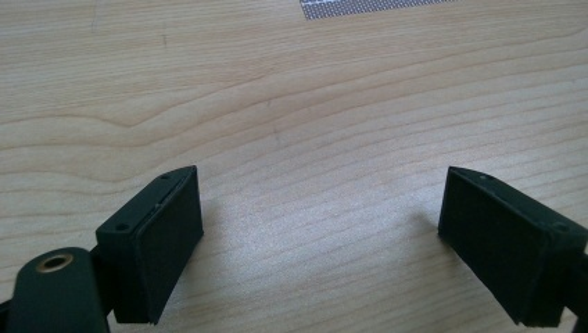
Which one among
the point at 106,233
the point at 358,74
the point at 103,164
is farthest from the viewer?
the point at 358,74

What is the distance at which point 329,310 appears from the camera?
92 millimetres

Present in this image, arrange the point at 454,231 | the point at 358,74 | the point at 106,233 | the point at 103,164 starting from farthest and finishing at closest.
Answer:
the point at 358,74, the point at 103,164, the point at 454,231, the point at 106,233

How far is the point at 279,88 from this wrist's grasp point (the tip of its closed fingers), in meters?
0.048

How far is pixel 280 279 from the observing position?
0.096m

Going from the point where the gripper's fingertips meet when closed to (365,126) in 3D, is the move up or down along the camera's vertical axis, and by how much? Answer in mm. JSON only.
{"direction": "up", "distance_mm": 24}

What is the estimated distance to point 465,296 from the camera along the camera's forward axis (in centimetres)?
9.4

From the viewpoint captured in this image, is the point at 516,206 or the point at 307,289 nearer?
the point at 516,206

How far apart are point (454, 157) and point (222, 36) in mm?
118

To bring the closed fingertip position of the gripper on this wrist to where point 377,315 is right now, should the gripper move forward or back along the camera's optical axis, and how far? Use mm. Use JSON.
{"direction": "back", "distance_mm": 22}

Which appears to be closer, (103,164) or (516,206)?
(516,206)

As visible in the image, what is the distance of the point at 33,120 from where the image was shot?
0.123 meters

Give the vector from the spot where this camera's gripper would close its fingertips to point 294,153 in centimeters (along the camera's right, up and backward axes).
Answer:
(-0.9, 1.3, -0.3)

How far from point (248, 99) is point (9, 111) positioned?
0.100m

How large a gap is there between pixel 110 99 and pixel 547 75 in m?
0.195

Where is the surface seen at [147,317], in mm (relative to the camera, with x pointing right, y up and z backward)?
(-31, -32, -64)

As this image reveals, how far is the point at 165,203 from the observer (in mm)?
70

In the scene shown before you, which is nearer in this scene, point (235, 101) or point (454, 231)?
point (454, 231)

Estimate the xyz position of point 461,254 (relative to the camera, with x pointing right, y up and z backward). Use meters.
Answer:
(0.047, -0.025, -0.085)

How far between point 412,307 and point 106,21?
187 millimetres

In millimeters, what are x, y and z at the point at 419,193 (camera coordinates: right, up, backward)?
(46, -10, -110)

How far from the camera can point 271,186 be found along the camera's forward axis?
11.1cm

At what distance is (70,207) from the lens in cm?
10.6

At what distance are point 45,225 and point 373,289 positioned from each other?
113mm

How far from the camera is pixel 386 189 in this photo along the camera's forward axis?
0.362 ft

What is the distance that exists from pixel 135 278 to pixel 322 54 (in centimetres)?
11.9

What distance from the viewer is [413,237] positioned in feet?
0.335
